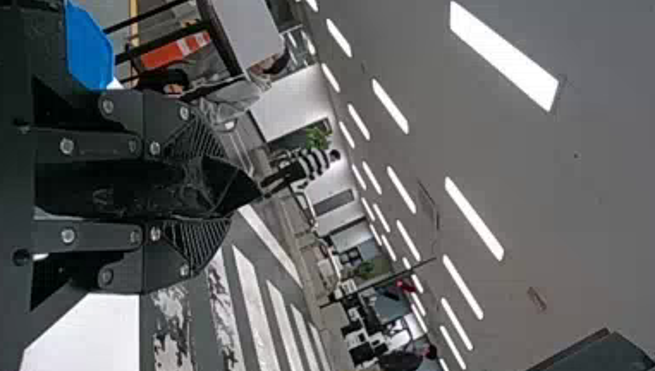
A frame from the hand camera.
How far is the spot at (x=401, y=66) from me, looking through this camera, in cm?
490.5 cm

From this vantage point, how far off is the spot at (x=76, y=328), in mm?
430 mm

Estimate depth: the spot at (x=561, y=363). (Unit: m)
1.356 m

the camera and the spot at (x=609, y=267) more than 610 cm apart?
no

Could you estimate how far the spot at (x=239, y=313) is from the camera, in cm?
325.9 cm

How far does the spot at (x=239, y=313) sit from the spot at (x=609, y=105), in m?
3.102 m

